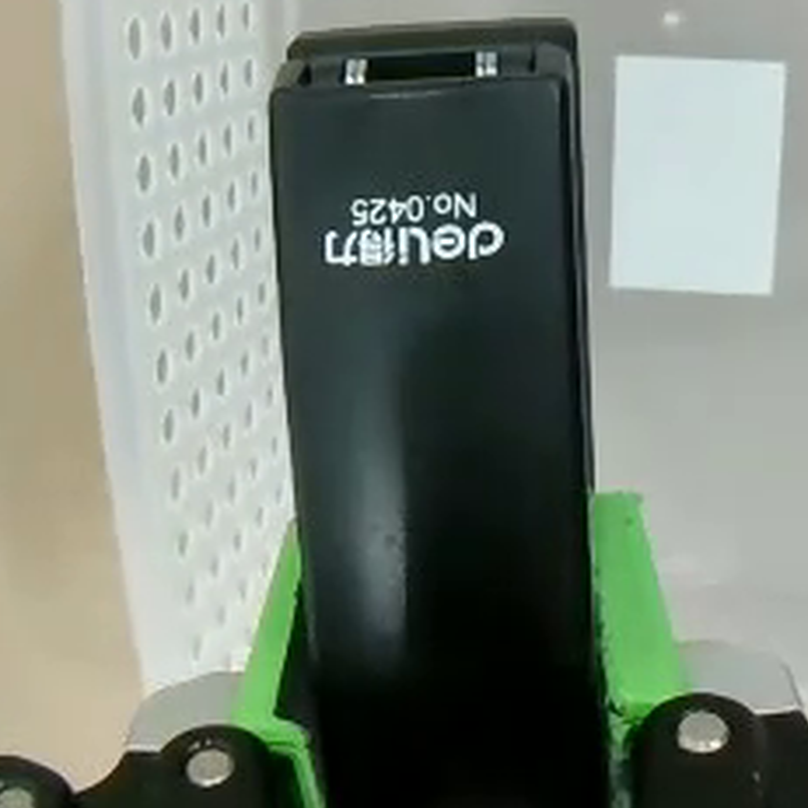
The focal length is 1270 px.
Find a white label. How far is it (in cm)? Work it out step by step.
Position in the image: (697, 176)
Endpoints: (695, 291), (700, 60)
Size in pixels = √((700 − 695)² + (291 − 60)²) = 231 px
Physical size ≈ 4.9 cm
Distance = focal length × physical size / size in pixels = 1270 × 4.9 / 231 = 26.9 cm
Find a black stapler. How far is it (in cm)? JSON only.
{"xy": [435, 575], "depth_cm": 11.1}
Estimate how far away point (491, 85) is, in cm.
10.7
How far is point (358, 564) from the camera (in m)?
0.110
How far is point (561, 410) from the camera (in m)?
0.110
